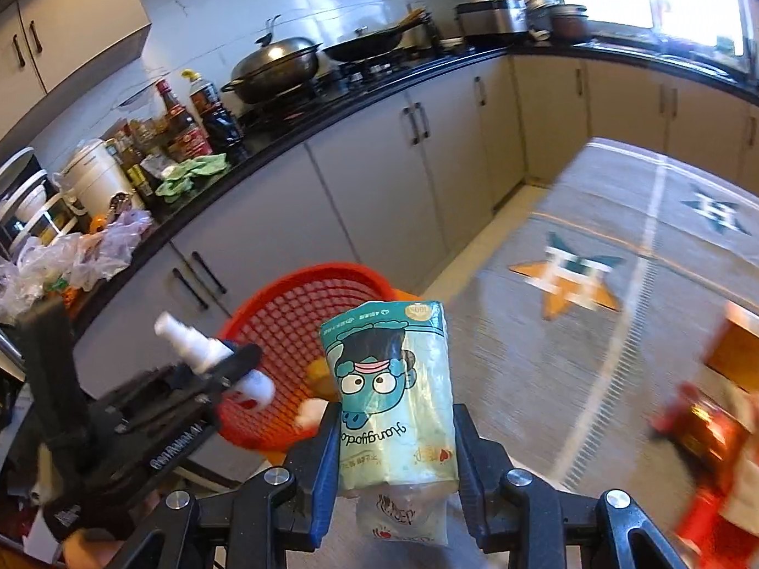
(1) What does the teal snack bag near (386,350) measure across, in millimetres? No need to be exact. Write numbers in words.
Solution: Thirty-seven millimetres.
(2) how far is the teal snack bag near (386,350) from the bottle near (196,350) in real life
Give it in millimetres. No need to be exact. Write numbers in words.
Solution: One hundred fifty millimetres.
(3) Between the bottle near (196,350) and the teal snack bag near (386,350), which is at greater depth?
Solution: The bottle.
